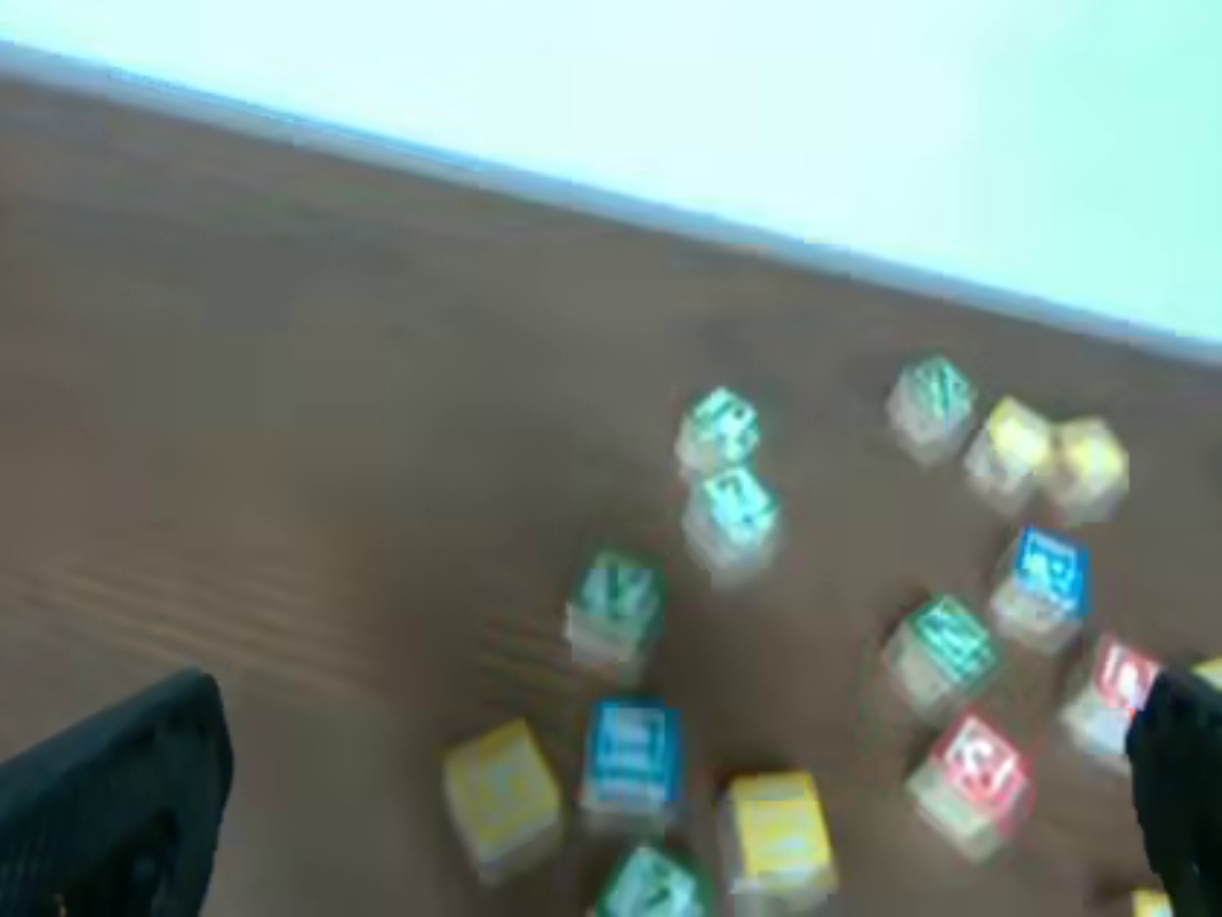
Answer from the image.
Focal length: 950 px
How far should the jaws open to grab the block located at (x=500, y=782)? Report lengths in centimeters. Number only.
3.4
Compute the depth of the block located at (x=500, y=782) in camera coordinates. Report lengths in centimeters. Number only.
31.6
